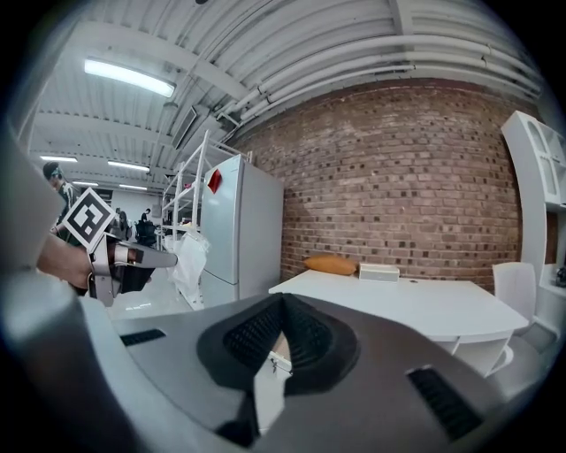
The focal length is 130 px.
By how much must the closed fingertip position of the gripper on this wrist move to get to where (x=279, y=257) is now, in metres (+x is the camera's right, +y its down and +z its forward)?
(-0.046, 0.226, 1.124)

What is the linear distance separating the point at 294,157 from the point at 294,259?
101.3 centimetres

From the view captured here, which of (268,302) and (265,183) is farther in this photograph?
(265,183)

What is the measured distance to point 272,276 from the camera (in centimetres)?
114.4

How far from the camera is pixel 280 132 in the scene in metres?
1.400

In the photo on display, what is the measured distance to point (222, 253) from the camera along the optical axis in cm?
83.6

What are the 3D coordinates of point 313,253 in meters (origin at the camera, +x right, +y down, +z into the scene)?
(0.241, 0.226, 1.125)

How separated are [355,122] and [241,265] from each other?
1505 mm

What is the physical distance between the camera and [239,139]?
6.187 feet

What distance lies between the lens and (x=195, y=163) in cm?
144.6

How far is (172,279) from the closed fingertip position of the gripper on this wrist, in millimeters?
222

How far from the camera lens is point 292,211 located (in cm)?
126.3

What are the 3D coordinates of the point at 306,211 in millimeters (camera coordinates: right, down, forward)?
(187, -145, 1178)

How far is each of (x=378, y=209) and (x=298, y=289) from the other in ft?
2.588

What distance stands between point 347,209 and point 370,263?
1.464 feet

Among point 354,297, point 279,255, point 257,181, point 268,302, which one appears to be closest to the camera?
point 268,302

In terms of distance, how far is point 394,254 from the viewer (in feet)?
2.548

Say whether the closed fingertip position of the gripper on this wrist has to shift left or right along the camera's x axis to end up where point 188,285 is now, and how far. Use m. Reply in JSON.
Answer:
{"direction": "left", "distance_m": 0.169}

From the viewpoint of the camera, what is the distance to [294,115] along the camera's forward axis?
1302 millimetres

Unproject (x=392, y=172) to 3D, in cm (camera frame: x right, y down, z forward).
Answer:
(78.8, -40.2, 79.4)

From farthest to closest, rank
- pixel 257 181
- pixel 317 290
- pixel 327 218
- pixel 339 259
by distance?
pixel 327 218
pixel 257 181
pixel 339 259
pixel 317 290

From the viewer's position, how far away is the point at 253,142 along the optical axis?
1666 mm

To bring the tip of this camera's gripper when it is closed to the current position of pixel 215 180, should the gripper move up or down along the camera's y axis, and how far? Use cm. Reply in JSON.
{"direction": "up", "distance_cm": 39.1}

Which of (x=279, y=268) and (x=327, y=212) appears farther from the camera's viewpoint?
(x=279, y=268)

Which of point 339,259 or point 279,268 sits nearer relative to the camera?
point 339,259

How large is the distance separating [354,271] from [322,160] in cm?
94.7

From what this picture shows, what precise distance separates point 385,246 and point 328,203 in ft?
1.782
